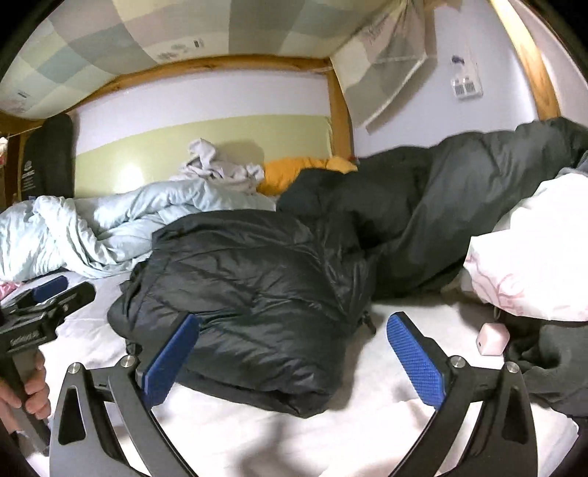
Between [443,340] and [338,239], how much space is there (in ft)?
0.618

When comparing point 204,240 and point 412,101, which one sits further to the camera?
point 412,101

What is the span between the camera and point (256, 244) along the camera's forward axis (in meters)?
0.218

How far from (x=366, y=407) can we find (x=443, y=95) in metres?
0.830

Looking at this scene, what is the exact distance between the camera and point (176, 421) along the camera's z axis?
147 mm

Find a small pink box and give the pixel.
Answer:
[493,338]

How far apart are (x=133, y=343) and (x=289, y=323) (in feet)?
0.665

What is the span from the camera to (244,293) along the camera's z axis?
18.0 centimetres

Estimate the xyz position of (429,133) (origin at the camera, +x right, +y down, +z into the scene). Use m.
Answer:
(0.473, -0.394, 0.610)

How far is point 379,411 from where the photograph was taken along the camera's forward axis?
149mm

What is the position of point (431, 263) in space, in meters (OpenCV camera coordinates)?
(0.173, 0.021, 0.243)

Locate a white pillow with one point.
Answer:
(526,257)

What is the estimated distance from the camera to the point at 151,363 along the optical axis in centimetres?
6.2

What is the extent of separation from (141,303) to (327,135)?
117.7 cm

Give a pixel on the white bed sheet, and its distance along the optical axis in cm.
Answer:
(368,422), 14.0 cm

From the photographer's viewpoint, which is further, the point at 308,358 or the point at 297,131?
the point at 297,131

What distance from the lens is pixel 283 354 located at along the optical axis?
14.4cm

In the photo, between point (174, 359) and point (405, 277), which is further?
point (405, 277)

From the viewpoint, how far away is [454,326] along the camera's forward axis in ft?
0.778

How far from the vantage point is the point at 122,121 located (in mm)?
766

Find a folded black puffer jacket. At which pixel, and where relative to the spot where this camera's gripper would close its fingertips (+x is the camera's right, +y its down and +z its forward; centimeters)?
(250, 290), offset (-3.7, 0.0, 5.4)
